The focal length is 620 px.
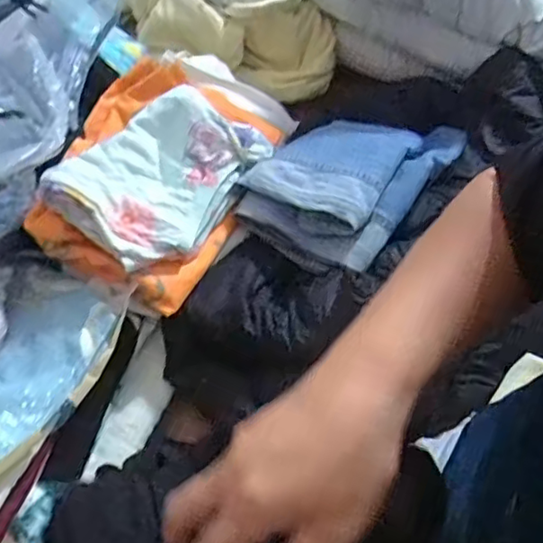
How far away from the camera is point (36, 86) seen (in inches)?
21.55

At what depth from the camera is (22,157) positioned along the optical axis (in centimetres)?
50.1

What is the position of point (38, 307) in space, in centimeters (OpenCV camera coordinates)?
(-24.3, 3.7, 66.9)

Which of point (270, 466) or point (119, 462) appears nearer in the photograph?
point (270, 466)

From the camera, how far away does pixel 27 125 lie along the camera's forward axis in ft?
1.643

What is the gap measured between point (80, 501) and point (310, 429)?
0.415 m

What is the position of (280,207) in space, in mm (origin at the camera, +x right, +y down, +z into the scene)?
(11, -73, 698)

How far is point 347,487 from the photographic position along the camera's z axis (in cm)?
28.5

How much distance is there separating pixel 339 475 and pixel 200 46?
0.758 meters

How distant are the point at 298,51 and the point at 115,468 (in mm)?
602

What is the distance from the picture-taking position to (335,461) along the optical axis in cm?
28.4

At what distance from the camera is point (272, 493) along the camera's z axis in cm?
28.2

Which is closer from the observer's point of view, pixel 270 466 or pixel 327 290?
pixel 270 466

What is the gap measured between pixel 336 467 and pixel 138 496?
1.370ft

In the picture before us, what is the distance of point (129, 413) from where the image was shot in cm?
68.1

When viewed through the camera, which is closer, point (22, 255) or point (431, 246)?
point (431, 246)

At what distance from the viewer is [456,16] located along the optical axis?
76.7cm

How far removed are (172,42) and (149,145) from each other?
0.845 feet

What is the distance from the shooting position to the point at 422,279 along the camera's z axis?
34.8cm

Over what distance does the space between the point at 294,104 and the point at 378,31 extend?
0.541 feet

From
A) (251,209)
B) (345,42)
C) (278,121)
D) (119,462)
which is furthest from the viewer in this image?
(345,42)

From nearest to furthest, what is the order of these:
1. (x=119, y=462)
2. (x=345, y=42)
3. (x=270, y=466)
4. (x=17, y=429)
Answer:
(x=270, y=466) → (x=17, y=429) → (x=119, y=462) → (x=345, y=42)

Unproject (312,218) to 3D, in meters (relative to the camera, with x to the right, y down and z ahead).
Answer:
(0.046, -0.058, 0.683)
